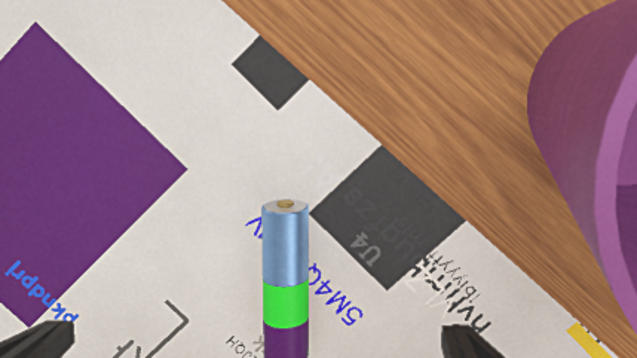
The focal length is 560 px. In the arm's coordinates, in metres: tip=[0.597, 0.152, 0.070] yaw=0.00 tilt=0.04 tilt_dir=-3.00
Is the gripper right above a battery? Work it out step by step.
Battery: pixel (285, 282)
Where the gripper would land: (294, 249)
Error right in the image ≈ -0.002 m
Error up in the image ≈ -0.010 m
Image right, in the arm's axes = (cos(yaw), sin(yaw)) = (cos(0.00), sin(0.00)) = (1.000, 0.000)
Image up, in the arm's axes = (-sin(yaw), cos(yaw)) = (0.000, 1.000)
Move = error right · image right + error up · image up = -0.002 · (1.000, 0.000) + (-0.010) · (0.000, 1.000) = (-0.002, -0.010) m
New position = tip + move = (0.597, 0.152) + (-0.002, -0.010) = (0.595, 0.142) m
Distance to move = √((-0.002)² + (-0.010)²) = 0.010 m
Lined up (within 0.02 m)? 0.010 < 0.02, so yes
